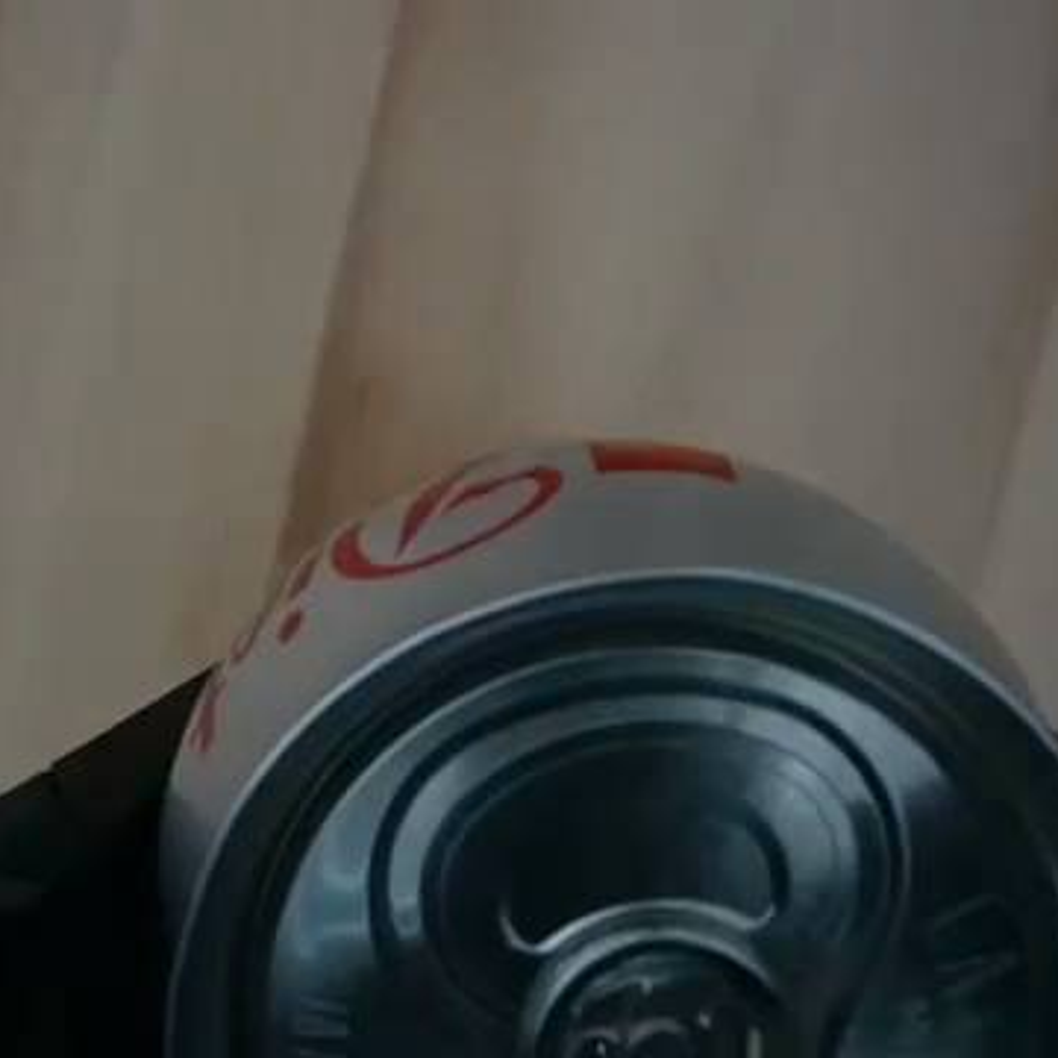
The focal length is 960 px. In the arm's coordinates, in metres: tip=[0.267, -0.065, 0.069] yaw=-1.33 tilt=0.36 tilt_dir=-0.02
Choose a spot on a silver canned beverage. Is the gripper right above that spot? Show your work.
Silver canned beverage: at (630, 794)
Spot straight below the gripper: (558, 704)
Gap right in the image: about -0.002 m
Gap up in the image: about 0.000 m
Image right, in the arm's axes = (cos(yaw), sin(yaw)) = (cos(-1.33), sin(-1.33)) = (0.238, -0.971)
Image up, in the arm's axes = (-sin(yaw), cos(yaw)) = (0.971, 0.238)
Move = gap right * image right + gap up * image up = -0.002 * (0.238, -0.971) + 0.000 * (0.971, 0.238) = (0.000, 0.002) m
Goal = tip + move = (0.267, -0.065) + (0.000, 0.002) = (0.267, -0.063) m
Distance to move = sqrt(0.000^2 + 0.002^2) = 0.002 m
Lined up (within 0.02 m)? 0.002 < 0.02, so yes
